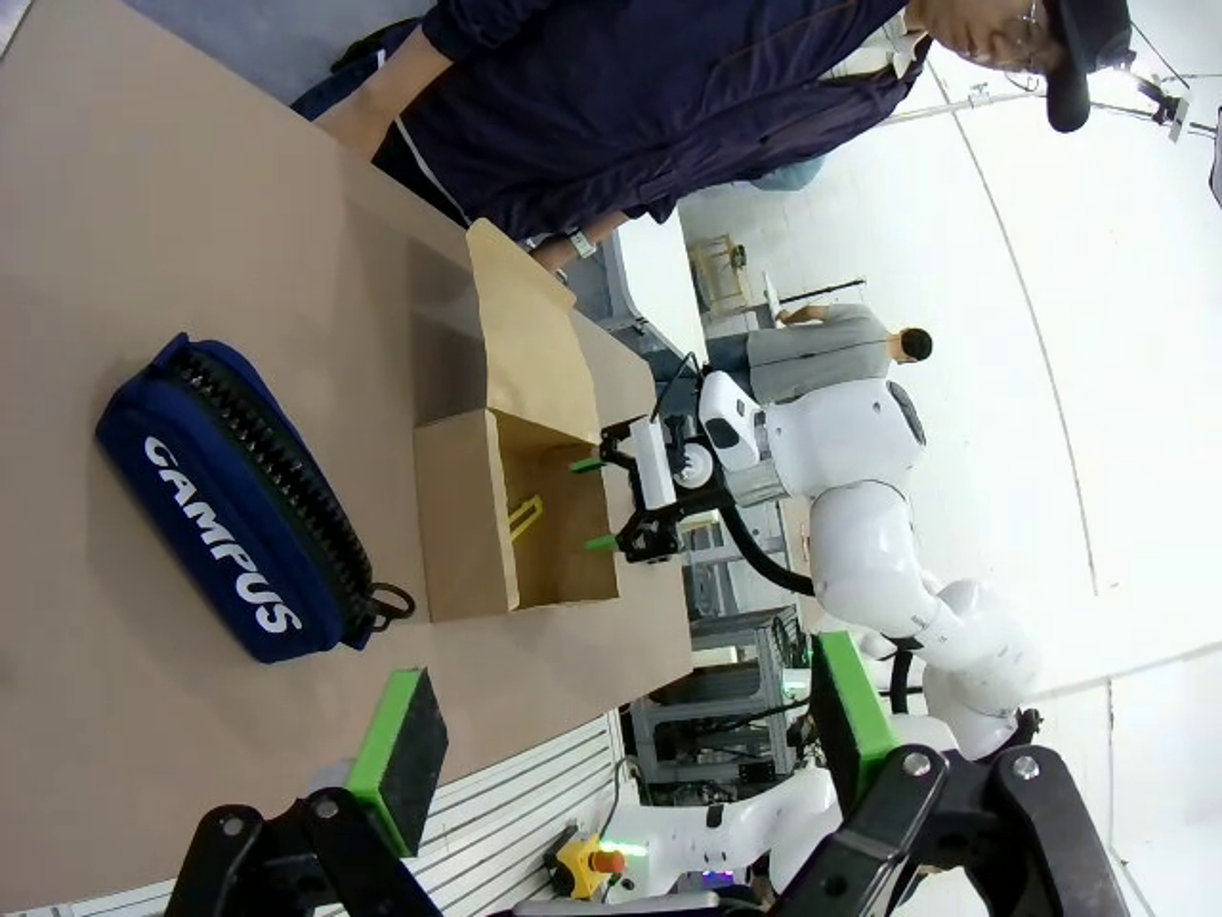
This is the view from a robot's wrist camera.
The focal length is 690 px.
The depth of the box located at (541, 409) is 68.9 cm.
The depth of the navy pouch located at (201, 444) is 31.5 cm.
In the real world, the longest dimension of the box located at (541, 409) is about 41.2 cm.
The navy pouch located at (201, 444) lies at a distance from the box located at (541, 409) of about 40.3 cm.
